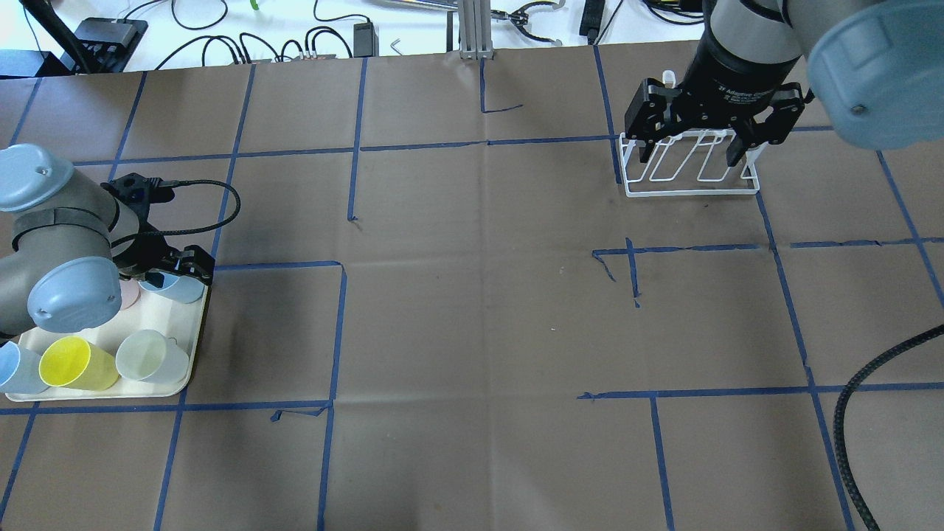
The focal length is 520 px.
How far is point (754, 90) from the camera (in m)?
0.409
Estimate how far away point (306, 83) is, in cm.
108.2
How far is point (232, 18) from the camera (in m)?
1.282
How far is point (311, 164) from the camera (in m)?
0.988
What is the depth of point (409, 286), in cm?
87.1
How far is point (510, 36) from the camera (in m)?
1.202
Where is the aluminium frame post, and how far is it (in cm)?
(475, 41), 102.9 cm
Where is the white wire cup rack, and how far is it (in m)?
(690, 164), 0.935 m
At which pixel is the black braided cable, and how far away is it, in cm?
(841, 416), 32.6 cm
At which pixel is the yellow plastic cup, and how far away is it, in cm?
(68, 361), 80.1 cm
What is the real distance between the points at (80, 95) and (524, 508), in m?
1.209
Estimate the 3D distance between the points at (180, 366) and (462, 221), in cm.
50.5
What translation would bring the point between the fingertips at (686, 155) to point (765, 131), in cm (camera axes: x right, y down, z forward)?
5.5, -1.2, -5.5
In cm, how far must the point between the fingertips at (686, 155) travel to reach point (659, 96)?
11.2
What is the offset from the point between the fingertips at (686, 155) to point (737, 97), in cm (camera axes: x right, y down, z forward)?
-1.6, -1.8, -14.0
